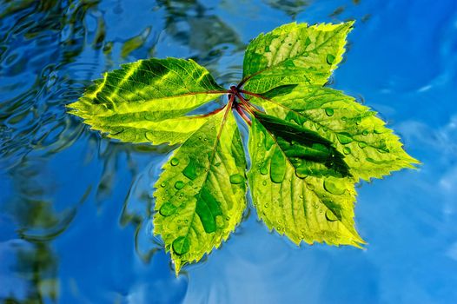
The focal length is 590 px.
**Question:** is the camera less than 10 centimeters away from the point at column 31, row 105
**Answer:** no

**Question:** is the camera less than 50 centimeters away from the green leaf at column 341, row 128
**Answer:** yes

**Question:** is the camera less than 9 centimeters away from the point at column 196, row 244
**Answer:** no

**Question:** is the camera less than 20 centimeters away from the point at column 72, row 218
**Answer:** no

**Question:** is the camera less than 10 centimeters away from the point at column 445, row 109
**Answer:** no

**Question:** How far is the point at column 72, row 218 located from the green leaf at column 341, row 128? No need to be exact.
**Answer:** My estimate is 12 centimeters.

